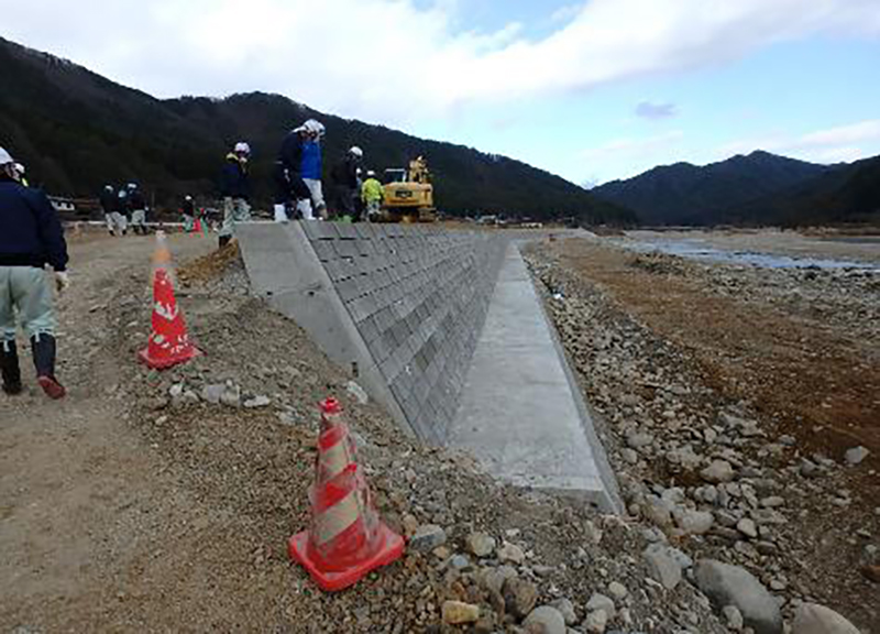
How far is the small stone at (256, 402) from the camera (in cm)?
393.2
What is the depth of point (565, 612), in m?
2.570
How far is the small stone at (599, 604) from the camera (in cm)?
263.5
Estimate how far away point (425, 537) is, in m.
2.762
